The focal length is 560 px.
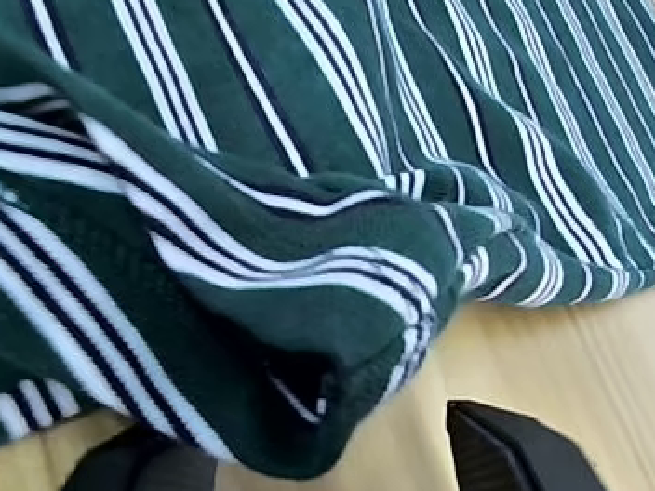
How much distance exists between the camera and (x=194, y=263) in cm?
8.3

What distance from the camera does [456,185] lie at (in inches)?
5.74

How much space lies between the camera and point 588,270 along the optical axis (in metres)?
0.166

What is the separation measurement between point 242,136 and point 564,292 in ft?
0.322

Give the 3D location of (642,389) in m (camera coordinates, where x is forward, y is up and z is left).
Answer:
(0.166, -0.044, -0.098)

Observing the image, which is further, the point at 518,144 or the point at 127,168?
the point at 518,144

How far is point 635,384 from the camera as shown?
0.542 feet

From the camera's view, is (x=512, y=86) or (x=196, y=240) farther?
(x=512, y=86)

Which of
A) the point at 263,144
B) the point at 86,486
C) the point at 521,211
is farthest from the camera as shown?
the point at 521,211

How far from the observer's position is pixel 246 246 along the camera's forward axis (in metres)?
0.087

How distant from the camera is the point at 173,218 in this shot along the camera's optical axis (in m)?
0.084

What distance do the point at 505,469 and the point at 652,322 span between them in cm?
14.5

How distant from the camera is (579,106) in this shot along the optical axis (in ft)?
0.711

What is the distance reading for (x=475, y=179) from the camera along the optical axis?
0.152 meters

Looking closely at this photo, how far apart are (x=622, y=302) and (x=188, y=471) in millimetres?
157

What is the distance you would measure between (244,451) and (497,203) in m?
0.099

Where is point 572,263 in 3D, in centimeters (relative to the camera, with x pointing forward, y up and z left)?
(16.0, -0.5, -7.0)

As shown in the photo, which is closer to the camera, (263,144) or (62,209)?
(62,209)

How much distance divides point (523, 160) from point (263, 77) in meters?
0.087

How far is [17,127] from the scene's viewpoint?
0.291 ft

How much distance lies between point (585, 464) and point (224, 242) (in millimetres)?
58

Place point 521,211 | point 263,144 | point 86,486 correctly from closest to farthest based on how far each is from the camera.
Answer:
point 86,486 → point 263,144 → point 521,211

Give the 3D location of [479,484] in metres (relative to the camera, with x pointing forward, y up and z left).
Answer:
(0.078, -0.035, -0.023)
